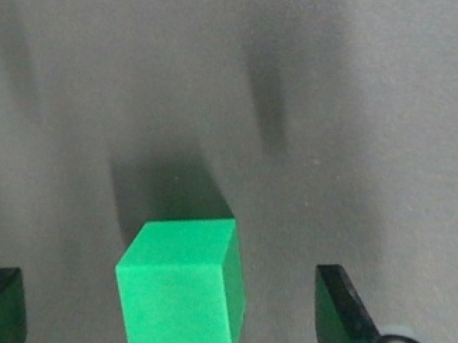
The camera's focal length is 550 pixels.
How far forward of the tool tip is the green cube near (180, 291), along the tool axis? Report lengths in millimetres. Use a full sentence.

Counting only the direction the gripper points, the green cube near (180, 291) is ahead of the jaw tips by 7 millimetres.

